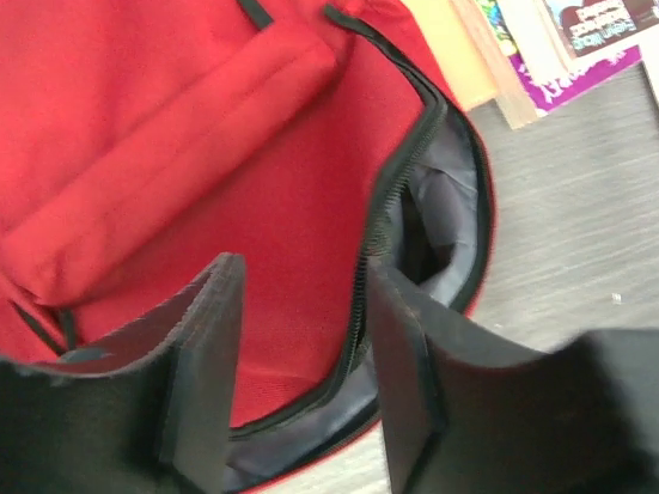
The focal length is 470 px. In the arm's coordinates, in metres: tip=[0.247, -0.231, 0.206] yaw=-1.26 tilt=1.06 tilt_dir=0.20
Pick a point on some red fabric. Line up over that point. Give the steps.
Red fabric: pixel (127, 134)
Spot straight below the gripper: (262, 278)
Offset right in the image ≈ -0.083 m
Offset up in the image ≈ 0.083 m
Image right, in the arm's axes = (cos(yaw), sin(yaw)) = (cos(-1.26), sin(-1.26)) = (0.306, -0.952)
Image up, in the arm's axes = (-sin(yaw), cos(yaw)) = (0.952, 0.306)
Move = offset right × image right + offset up × image up = -0.083 × (0.306, -0.952) + 0.083 × (0.952, 0.306) = (0.054, 0.104) m
Goal = tip + move = (0.247, -0.231) + (0.054, 0.104) = (0.301, -0.127) m
Length of the move = √(0.054² + 0.104²) = 0.117 m
Already lined up (within 0.02 m)? 0.117 ≥ 0.02, so no
